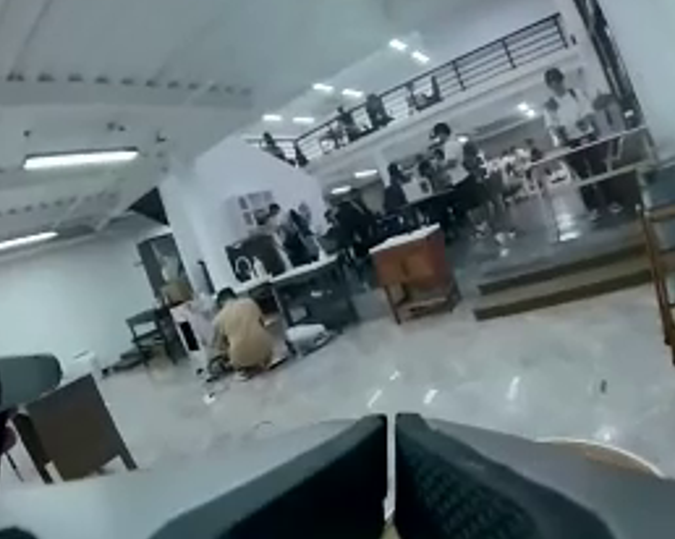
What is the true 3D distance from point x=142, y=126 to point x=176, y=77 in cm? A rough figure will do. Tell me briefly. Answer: Estimated: 98 cm.
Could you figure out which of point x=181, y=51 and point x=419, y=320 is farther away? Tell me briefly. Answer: Point x=419, y=320, by depth.
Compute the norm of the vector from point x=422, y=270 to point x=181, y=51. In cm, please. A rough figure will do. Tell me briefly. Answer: Roughly 265 cm.
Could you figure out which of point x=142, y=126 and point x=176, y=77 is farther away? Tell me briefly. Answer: That's point x=142, y=126.
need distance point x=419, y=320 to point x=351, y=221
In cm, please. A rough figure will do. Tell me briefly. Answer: My estimate is 147 cm.
